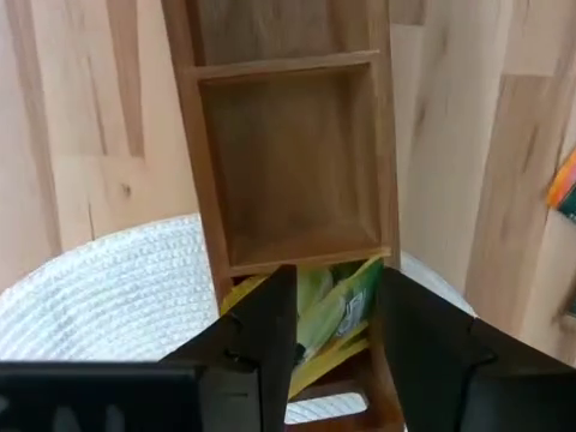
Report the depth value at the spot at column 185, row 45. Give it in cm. 13.7 centimeters
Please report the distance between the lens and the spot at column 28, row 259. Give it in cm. 20.6 centimeters
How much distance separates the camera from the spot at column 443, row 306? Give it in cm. 7.8 centimeters
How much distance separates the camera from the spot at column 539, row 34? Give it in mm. 188 millimeters
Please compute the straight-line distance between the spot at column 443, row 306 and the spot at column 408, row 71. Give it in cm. 14.7 centimeters
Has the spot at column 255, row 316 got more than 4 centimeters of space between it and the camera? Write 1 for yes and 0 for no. 1
